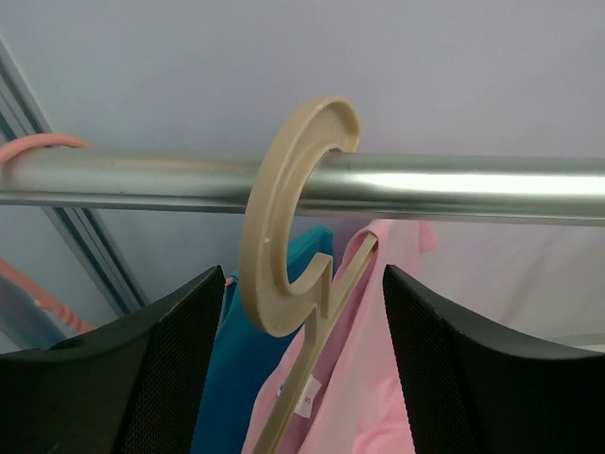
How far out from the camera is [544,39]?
0.306 meters

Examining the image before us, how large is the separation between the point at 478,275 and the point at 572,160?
1.487 feet

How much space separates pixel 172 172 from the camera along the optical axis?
10.7cm

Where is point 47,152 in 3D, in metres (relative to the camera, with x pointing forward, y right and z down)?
(0.115, -0.081, -0.024)

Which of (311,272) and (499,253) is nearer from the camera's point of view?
(311,272)

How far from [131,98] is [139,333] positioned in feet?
0.992

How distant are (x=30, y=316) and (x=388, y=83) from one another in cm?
31.0

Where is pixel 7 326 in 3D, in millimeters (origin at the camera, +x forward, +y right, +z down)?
(190, -155, 50)

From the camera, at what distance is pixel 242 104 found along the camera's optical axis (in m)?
0.332

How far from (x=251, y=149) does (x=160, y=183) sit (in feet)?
0.857

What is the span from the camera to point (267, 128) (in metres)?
0.348

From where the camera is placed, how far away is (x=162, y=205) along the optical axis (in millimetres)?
113

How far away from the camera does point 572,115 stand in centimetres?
35.5

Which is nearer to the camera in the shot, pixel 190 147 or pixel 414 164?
pixel 414 164

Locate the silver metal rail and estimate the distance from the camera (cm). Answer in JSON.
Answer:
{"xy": [454, 184], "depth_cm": 10.1}

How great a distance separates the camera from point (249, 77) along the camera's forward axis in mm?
316

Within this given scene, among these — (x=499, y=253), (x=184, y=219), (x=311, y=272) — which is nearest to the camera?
(x=311, y=272)

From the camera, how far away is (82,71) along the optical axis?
306mm
